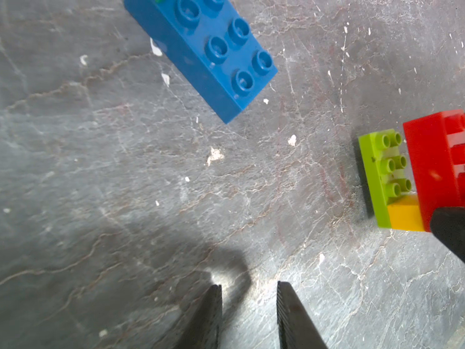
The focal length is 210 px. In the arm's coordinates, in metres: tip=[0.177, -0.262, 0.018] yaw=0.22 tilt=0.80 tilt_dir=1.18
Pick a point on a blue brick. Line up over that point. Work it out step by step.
Blue brick: at (210, 55)
Spot straight below the gripper: (239, 292)
Offset right in the picture ≈ -0.026 m
Offset up in the picture ≈ 0.095 m
Picture right, in the arm's axes = (cos(yaw), sin(yaw)) = (cos(0.22), sin(0.22)) = (0.976, 0.218)
Picture up, in the arm's axes = (-sin(yaw), cos(yaw)) = (-0.218, 0.976)
Move = offset right · picture right + offset up · picture up = -0.026 · (0.976, 0.218) + 0.095 · (-0.218, 0.976) = (-0.046, 0.087) m
New position = tip + move = (0.177, -0.262) + (-0.046, 0.087) = (0.131, -0.175) m
Distance to move = √((-0.046)² + 0.087²) = 0.098 m
Lined up before the move (within 0.02 m)? 0.098 ≥ 0.02, so no
